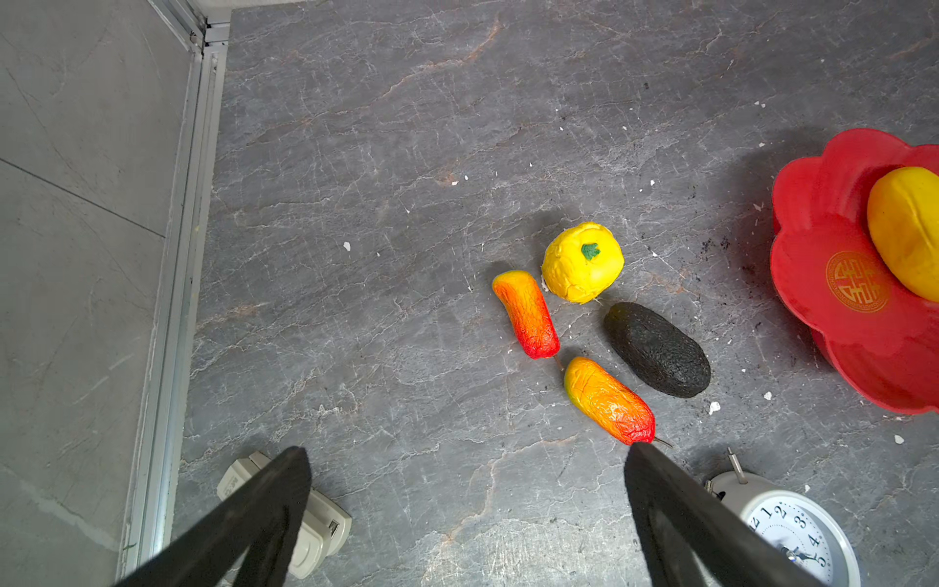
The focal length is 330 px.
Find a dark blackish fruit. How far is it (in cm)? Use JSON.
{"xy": [657, 349], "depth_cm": 27.3}
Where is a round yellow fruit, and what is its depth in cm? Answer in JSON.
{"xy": [582, 265], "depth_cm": 27.0}
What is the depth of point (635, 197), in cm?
35.3
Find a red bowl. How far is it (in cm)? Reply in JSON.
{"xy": [816, 209], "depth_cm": 33.5}
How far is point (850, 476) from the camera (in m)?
0.282
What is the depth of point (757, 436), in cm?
29.2
